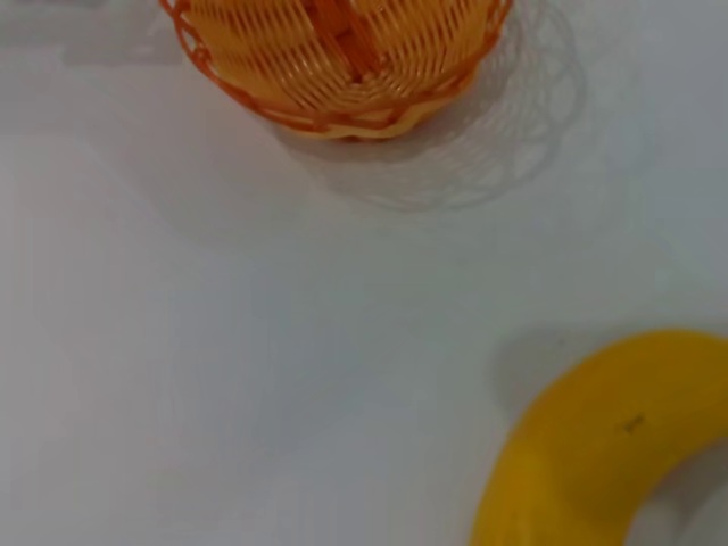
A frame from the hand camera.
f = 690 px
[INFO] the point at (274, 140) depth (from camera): 26.9 centimeters
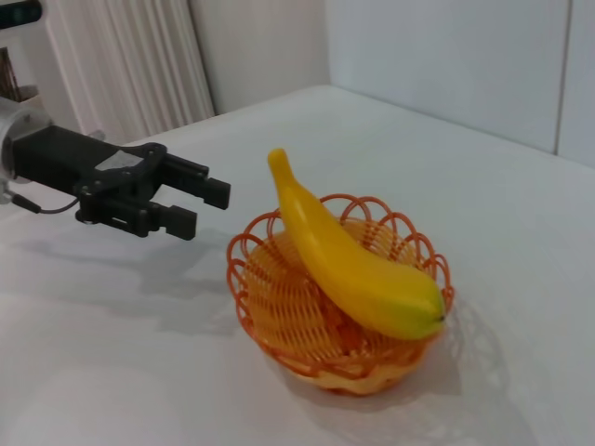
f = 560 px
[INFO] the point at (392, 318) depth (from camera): 27.5 centimeters
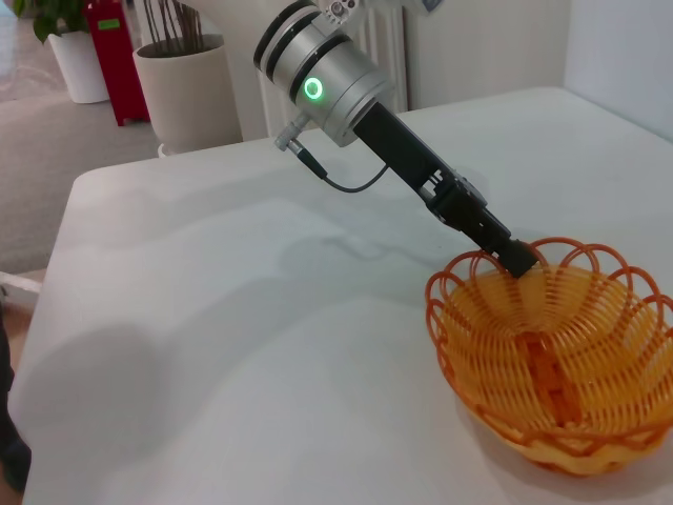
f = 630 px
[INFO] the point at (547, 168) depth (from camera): 59.8 centimeters
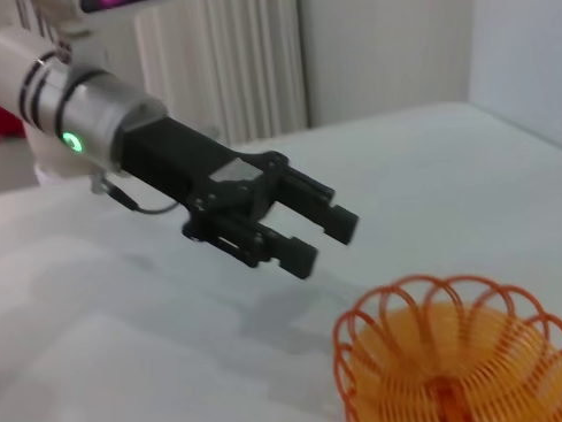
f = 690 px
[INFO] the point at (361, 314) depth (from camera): 40.5 centimeters
